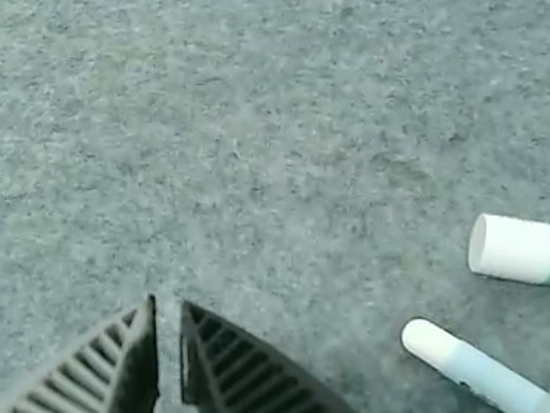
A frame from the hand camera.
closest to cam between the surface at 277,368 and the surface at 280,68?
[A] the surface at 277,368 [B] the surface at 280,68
[A] the surface at 277,368
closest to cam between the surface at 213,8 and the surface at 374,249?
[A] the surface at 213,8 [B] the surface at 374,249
[B] the surface at 374,249
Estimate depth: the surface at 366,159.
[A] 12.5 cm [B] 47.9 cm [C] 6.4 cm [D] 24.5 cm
[D] 24.5 cm
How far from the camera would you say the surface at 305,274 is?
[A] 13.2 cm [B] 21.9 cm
[B] 21.9 cm
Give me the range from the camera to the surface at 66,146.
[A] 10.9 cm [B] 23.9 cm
[B] 23.9 cm
